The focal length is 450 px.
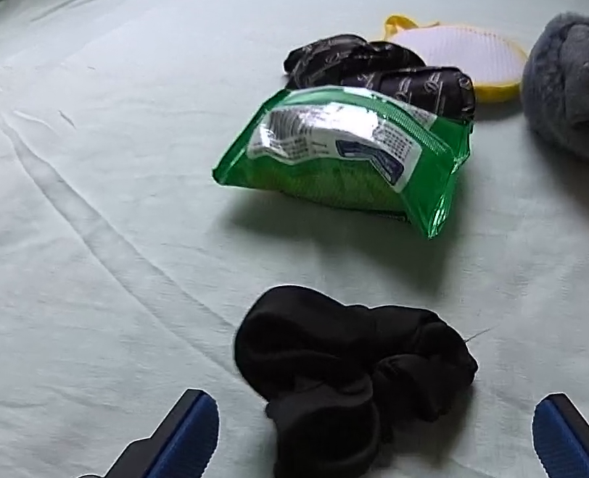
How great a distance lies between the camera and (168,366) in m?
0.157

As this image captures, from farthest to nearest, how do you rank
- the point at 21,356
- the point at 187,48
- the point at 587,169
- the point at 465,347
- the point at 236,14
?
the point at 236,14
the point at 187,48
the point at 587,169
the point at 21,356
the point at 465,347

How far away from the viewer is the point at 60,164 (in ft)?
0.852

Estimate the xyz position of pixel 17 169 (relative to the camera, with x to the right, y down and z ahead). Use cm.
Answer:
(-19.5, -5.2, 26.3)

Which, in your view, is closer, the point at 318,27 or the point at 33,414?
the point at 33,414

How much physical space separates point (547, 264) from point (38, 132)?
348 millimetres

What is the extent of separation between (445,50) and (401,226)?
0.622ft

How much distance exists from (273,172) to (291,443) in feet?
0.426

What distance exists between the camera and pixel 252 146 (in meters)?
0.203

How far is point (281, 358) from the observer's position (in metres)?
0.119

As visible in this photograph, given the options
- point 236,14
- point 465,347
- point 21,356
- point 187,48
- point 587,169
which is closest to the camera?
point 465,347

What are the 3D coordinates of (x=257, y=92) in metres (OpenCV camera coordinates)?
(-0.029, -0.103, 0.300)

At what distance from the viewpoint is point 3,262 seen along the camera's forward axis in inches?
8.05

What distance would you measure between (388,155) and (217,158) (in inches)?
4.16

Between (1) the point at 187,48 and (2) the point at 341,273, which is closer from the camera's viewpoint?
(2) the point at 341,273

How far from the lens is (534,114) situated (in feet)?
0.744

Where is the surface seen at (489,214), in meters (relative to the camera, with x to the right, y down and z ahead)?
(0.092, -0.013, 0.198)

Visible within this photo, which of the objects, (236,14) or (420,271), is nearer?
(420,271)

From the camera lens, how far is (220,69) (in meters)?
0.336

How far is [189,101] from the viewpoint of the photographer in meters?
0.299

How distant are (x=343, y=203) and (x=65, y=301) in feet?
0.446

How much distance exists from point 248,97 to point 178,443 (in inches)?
9.89

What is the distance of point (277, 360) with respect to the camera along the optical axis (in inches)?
4.68
